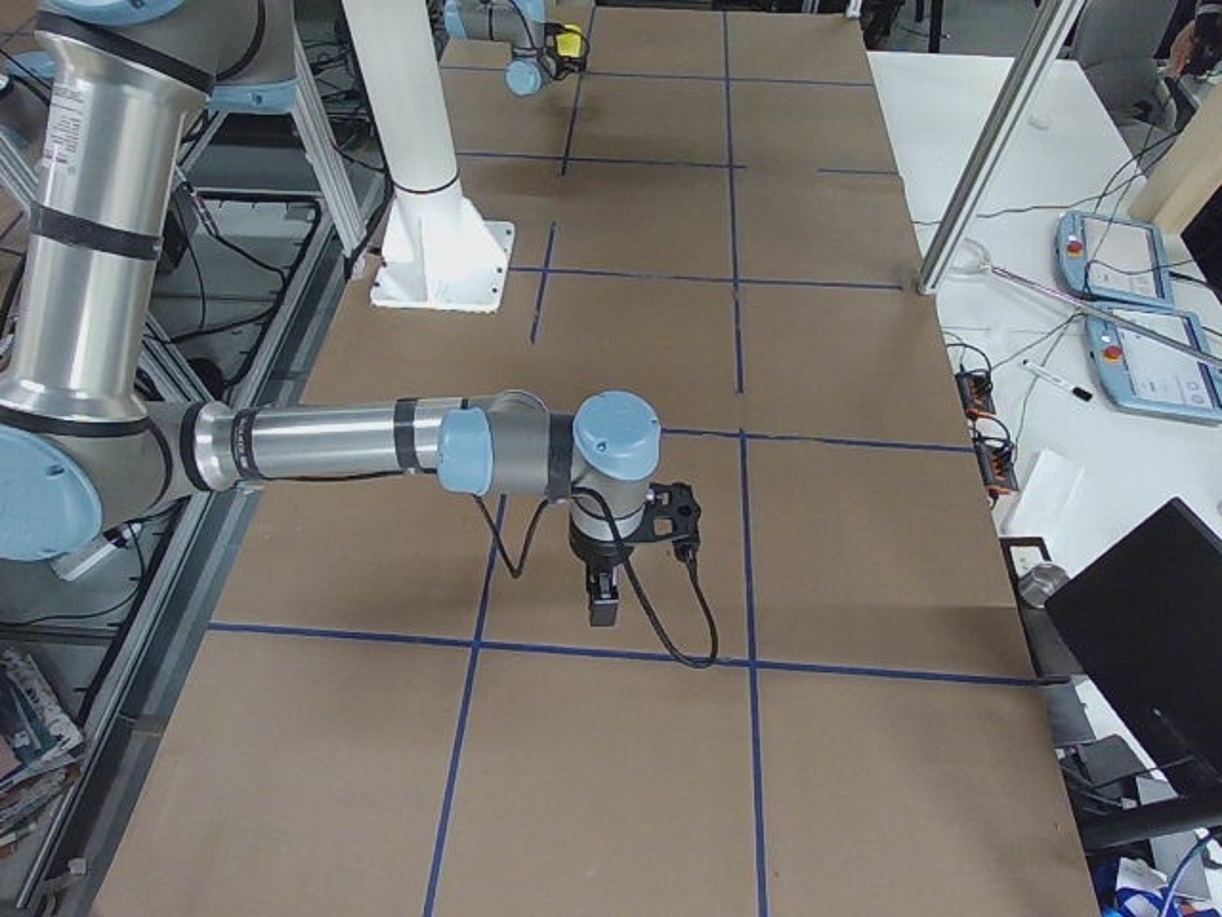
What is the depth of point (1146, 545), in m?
0.80
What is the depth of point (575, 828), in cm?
88.9
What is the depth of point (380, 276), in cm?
145.6
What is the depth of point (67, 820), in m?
1.56
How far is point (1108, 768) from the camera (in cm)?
101.6
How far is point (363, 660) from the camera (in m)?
1.01
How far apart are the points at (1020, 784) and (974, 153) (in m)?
0.99
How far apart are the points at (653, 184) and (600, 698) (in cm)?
119.0
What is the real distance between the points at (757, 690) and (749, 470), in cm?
36.9
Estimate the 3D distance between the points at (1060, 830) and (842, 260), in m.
1.08
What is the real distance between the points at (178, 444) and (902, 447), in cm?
107.3
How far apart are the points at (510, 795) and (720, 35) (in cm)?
208.3
